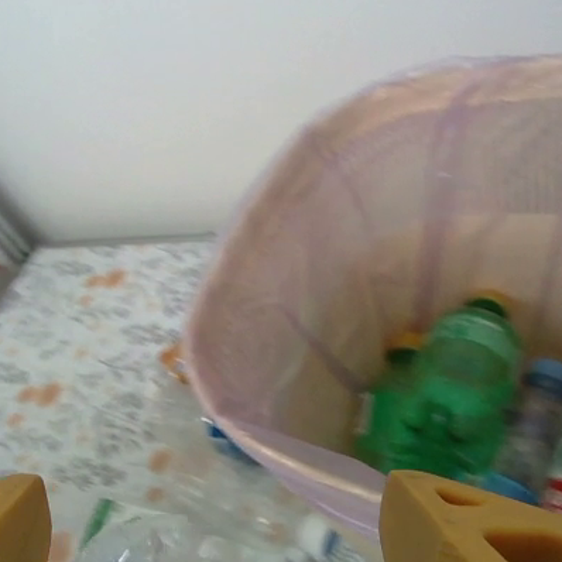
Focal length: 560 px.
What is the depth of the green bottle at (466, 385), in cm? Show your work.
Real size ≈ 6.3 cm
Opposite edges: (410, 376), (514, 394)
Size in pixels = √((514 − 410)² + (394 − 376)²) = 106 px
Depth = focal length × real size ÷ size in pixels = 560 × 6.3 ÷ 106 = 33.3 cm
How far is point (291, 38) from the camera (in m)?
0.57
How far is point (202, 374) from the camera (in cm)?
24.4
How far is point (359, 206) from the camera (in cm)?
38.3
